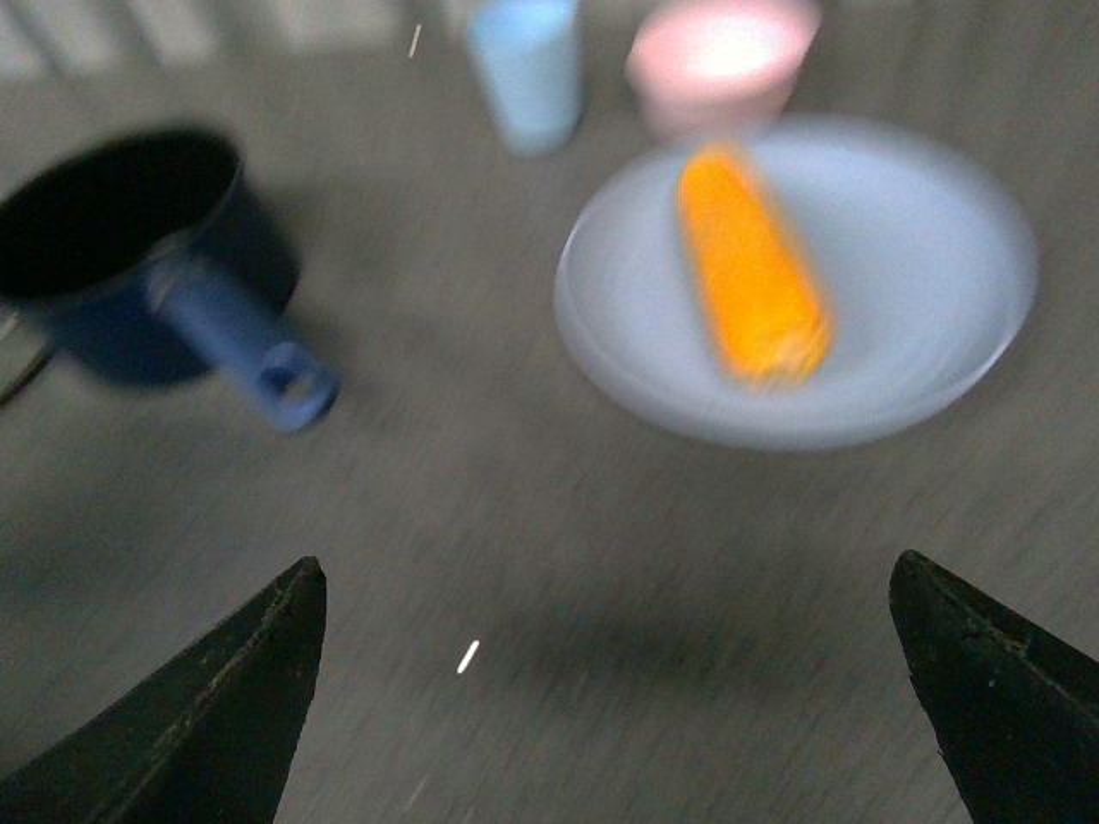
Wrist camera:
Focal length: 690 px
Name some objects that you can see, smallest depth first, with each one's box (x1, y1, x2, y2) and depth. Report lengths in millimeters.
- orange carrot: [677, 146, 831, 386], 302 mm
- light blue plate: [555, 117, 1037, 450], 353 mm

